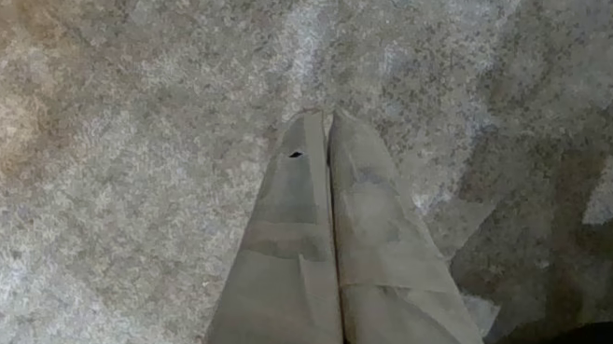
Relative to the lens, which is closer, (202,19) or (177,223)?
(202,19)

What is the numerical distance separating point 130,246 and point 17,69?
0.17 m

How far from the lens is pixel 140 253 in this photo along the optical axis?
52.1 cm

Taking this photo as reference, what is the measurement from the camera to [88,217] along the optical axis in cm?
51.2

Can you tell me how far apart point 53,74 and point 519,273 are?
424 mm

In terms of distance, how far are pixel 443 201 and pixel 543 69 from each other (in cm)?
13.0

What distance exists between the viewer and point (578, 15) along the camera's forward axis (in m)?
0.47

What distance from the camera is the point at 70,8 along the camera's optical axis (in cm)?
46.5

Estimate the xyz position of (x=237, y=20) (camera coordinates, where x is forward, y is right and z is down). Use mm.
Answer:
(469, -55, -119)

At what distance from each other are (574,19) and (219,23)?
27.2 centimetres

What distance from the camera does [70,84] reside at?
18.93 inches

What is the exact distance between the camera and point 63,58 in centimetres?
47.5

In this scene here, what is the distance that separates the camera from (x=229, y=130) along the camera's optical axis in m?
0.49

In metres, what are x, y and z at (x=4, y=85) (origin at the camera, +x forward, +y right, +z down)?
(0.481, -0.250, -0.072)

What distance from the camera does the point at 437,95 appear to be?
0.49 m

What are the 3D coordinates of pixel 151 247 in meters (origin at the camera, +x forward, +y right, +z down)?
(0.519, -0.136, 0.066)

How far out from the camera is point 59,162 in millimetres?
499

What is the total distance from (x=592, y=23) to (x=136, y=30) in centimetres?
35.2

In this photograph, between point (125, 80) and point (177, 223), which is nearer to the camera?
point (125, 80)

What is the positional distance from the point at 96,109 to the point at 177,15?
0.339 feet

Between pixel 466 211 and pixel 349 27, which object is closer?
pixel 349 27
